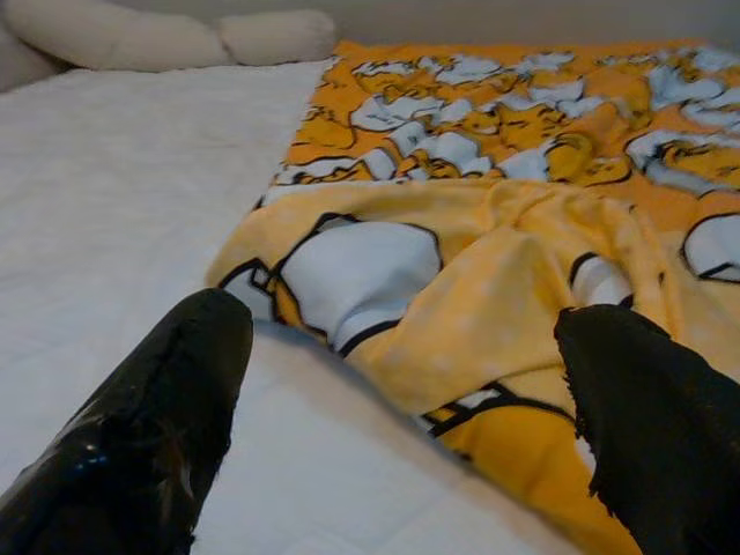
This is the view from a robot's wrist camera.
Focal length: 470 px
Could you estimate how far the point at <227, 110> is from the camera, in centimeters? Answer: Around 82.4 cm.
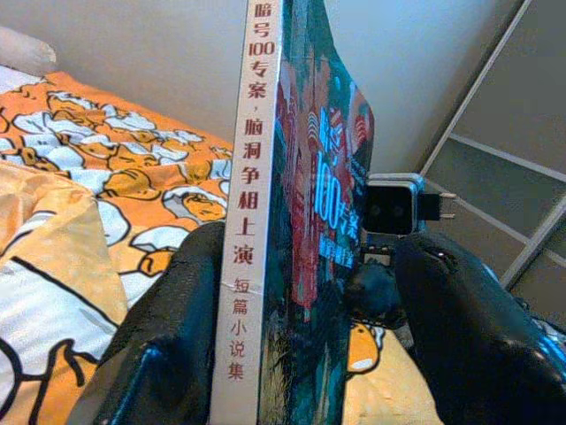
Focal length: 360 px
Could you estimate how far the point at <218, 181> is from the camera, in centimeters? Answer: Around 100.7 cm.
